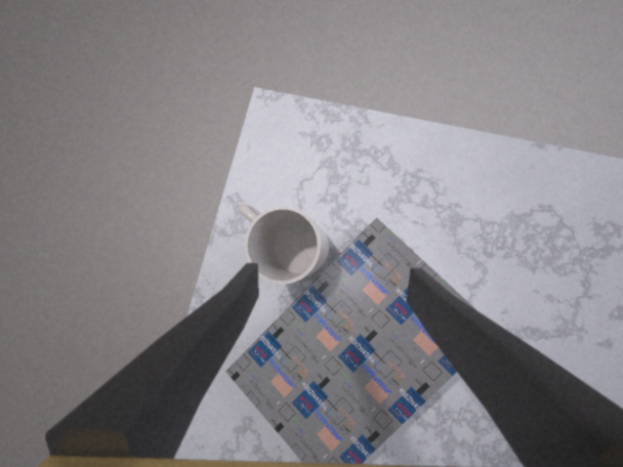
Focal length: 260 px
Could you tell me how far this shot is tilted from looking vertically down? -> 10°
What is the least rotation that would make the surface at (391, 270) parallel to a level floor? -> 0°
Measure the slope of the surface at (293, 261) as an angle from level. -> 0°
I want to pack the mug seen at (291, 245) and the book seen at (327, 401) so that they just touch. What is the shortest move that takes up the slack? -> 0.7 cm
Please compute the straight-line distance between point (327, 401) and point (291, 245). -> 18.0 cm
